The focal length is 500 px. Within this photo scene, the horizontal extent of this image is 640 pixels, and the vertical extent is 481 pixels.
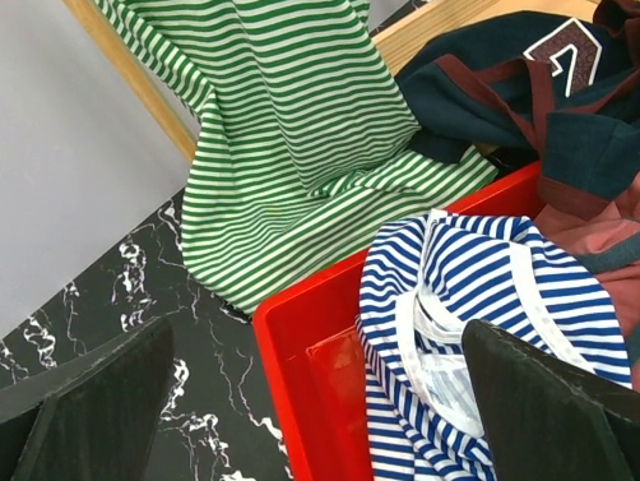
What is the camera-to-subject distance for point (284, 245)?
504mm

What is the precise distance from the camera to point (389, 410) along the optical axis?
37.6 centimetres

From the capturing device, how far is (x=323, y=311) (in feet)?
1.479

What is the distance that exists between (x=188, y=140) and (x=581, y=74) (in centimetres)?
39.2

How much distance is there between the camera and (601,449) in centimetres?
7.5

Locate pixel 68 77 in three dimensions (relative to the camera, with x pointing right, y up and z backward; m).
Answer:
(-0.283, 0.183, -0.571)

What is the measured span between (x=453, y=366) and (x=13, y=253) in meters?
0.568

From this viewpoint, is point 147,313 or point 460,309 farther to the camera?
point 147,313

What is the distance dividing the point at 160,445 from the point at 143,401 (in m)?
0.412

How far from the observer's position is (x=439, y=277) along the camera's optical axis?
33.9 centimetres

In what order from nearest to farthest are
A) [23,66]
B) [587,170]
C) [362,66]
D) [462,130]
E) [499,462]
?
[499,462], [587,170], [362,66], [462,130], [23,66]

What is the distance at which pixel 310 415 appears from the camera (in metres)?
0.393

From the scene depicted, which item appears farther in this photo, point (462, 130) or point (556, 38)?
point (556, 38)

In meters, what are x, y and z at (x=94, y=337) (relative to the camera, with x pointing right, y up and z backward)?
(-0.276, -0.119, -0.607)

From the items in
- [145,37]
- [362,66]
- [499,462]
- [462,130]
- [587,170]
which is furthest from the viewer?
[145,37]

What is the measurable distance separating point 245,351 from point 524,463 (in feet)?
1.414

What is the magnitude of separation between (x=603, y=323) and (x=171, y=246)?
51.2cm

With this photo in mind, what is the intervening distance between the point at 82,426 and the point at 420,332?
271 millimetres

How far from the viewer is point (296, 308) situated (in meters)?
0.437

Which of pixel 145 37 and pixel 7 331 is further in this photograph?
pixel 7 331

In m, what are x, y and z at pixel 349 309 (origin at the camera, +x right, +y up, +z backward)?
(0.028, -0.064, -0.458)

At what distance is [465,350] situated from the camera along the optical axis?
0.149 meters

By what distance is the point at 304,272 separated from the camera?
51.5 cm
